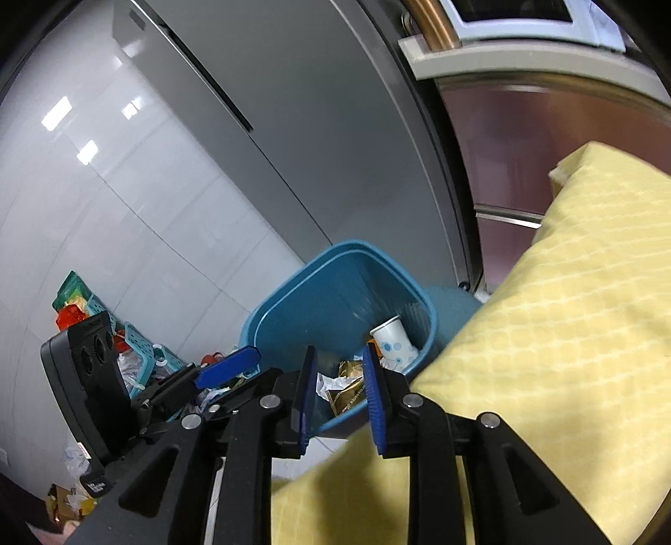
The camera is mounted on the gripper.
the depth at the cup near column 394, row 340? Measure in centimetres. about 31.2 cm
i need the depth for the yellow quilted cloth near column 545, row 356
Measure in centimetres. about 9.2 cm
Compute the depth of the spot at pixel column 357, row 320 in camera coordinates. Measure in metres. about 0.397 m
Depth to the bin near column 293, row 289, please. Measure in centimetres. about 32.4 cm
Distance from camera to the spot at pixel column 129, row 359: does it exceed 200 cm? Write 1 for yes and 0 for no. 0
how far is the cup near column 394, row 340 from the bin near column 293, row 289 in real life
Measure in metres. about 0.142 m
